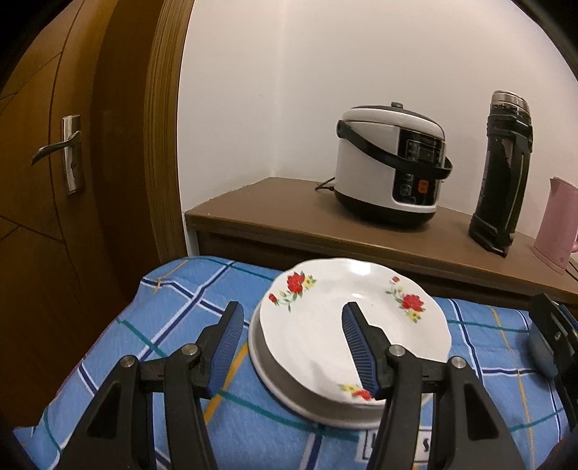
The surface at <238, 411> lies at roughly 128 millimetres from the camera.
The surface at <413, 104> has a depth from the camera of 470 millimetres.
Between the surface at <352, 205> and the surface at <194, 229>, the distance is 278 millimetres.
The surface at <330, 181> lies at roughly 624 millimetres from the camera.
Measured from the camera, the surface at <378, 134> is 282 millimetres away.
The actual distance between the surface at <330, 407> and the surface at <238, 411> is close to 66 millimetres.
When the surface at <330, 407> and the surface at <352, 205> are compared by distance to the camera, the closer is the surface at <330, 407>.
